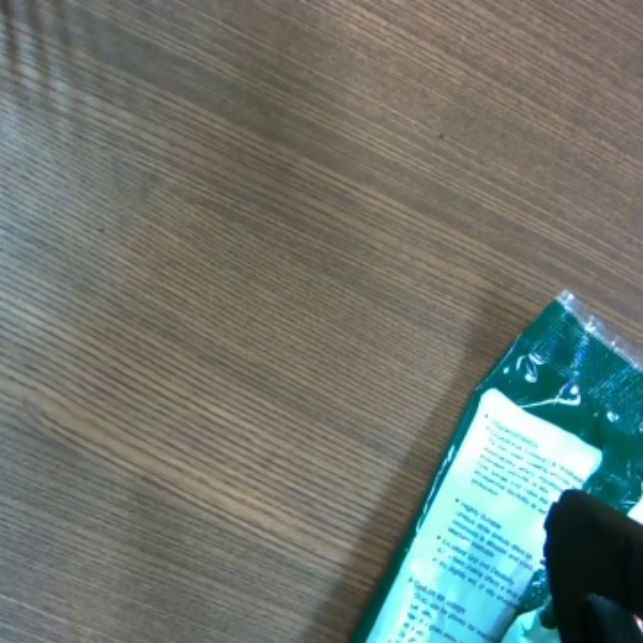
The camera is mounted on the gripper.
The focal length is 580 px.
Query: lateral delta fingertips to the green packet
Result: About 13.4 centimetres right.
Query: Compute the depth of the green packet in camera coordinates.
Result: Estimated at 22.8 centimetres.
